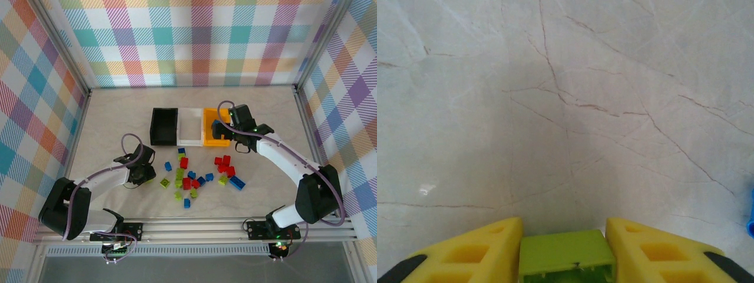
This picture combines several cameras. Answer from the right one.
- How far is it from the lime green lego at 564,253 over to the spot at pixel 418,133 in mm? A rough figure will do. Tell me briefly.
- Roughly 65 mm.
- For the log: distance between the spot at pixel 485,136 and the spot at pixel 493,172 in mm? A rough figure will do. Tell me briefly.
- roughly 14 mm
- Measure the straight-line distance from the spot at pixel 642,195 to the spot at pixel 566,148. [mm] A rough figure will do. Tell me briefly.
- My estimate is 39 mm.
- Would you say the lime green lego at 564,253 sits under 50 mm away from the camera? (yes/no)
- no
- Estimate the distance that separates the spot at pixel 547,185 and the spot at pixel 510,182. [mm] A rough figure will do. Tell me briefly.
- The distance is about 15 mm.
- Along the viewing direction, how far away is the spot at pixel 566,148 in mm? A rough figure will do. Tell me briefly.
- The depth is 89 mm.
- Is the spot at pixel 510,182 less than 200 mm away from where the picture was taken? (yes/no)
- yes
